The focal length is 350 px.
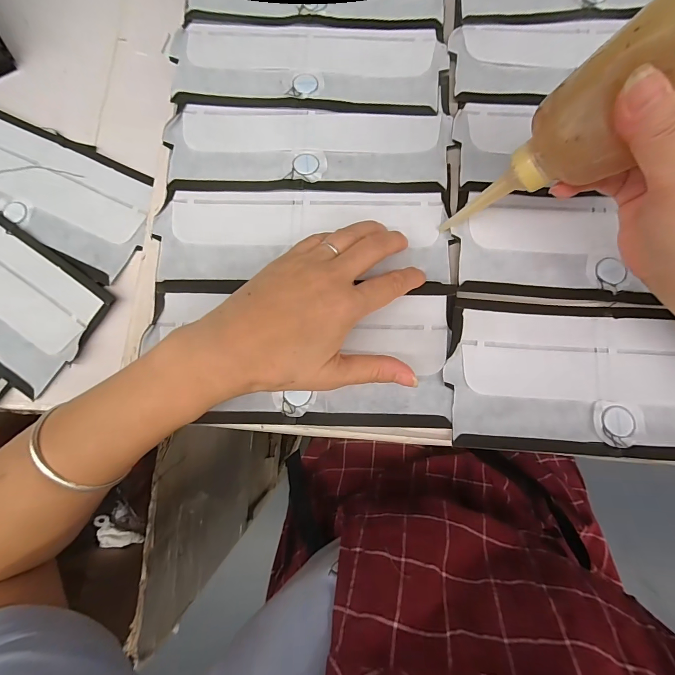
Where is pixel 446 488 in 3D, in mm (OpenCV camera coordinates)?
(127, 175, 407)

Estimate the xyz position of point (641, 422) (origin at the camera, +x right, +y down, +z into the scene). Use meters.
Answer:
(0.217, 0.060, 0.248)

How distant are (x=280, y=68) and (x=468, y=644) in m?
0.442

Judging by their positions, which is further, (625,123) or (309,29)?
(309,29)

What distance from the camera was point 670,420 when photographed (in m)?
0.248

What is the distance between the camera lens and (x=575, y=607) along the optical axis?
220 mm

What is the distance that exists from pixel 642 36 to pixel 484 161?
0.414ft

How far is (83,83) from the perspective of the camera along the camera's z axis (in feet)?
1.116

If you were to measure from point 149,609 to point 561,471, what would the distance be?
1.605 feet

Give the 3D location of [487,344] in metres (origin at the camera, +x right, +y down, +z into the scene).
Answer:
(0.114, 0.005, 0.264)

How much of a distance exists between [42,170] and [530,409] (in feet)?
1.547

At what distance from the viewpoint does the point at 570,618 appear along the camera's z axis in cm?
21.2

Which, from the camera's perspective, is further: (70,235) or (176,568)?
(176,568)

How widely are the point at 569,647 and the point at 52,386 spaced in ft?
1.339

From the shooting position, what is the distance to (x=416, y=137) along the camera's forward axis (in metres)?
0.292

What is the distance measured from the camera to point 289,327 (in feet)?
0.695

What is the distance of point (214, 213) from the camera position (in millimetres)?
290

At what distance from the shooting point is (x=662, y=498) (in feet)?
1.302

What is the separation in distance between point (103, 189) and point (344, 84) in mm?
238

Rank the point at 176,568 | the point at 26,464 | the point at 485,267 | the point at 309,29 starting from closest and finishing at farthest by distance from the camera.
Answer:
1. the point at 26,464
2. the point at 485,267
3. the point at 309,29
4. the point at 176,568

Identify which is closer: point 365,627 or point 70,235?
point 365,627

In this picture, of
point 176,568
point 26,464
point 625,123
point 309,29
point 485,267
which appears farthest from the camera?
point 176,568

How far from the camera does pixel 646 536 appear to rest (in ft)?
1.341
